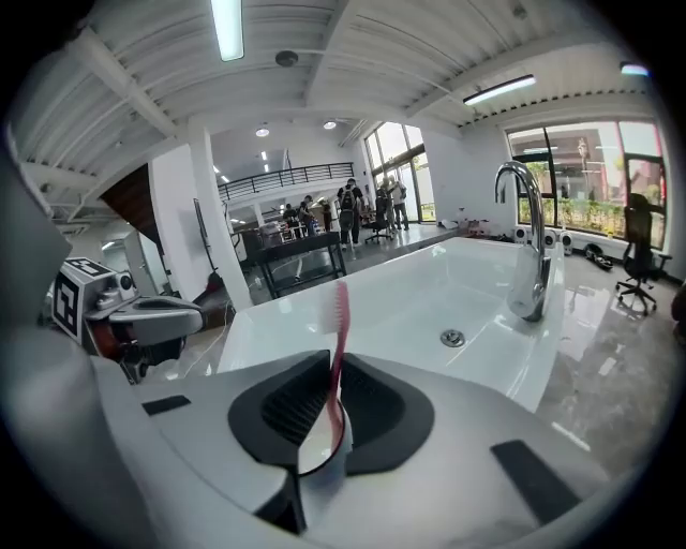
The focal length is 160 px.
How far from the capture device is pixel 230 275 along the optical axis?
1.840 metres

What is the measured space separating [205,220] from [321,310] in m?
2.042

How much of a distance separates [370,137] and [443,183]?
13.062ft

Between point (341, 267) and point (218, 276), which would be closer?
point (341, 267)

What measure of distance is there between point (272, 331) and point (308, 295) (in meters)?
0.140

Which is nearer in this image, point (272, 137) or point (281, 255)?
point (281, 255)

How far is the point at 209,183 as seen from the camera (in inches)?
57.55

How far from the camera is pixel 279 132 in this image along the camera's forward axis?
4.799 m

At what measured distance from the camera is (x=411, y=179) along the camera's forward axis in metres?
4.793

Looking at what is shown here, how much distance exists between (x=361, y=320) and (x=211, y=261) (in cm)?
302.0

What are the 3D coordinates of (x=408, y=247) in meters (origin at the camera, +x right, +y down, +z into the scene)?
(1.314, -0.499, 2.899)

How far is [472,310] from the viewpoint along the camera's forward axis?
0.403 m

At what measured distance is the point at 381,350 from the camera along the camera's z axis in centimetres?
39.4

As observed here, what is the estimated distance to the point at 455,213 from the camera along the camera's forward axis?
3668mm

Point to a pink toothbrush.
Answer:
[340, 344]

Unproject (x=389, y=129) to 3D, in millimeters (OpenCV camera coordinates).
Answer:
(1810, -5208, 4552)

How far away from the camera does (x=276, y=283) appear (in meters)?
2.051

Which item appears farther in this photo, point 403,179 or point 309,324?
point 403,179
